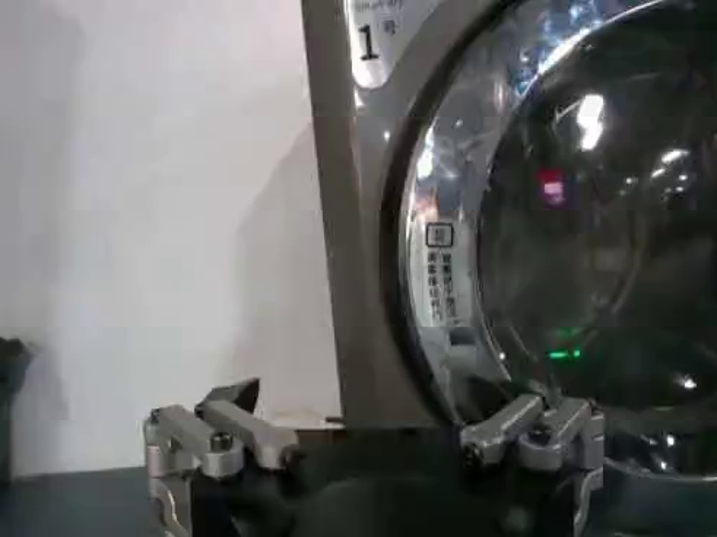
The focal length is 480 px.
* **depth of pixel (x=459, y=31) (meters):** 0.46
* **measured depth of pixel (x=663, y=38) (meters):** 0.45
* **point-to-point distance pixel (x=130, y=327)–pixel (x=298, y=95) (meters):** 0.76
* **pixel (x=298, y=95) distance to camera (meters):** 1.25
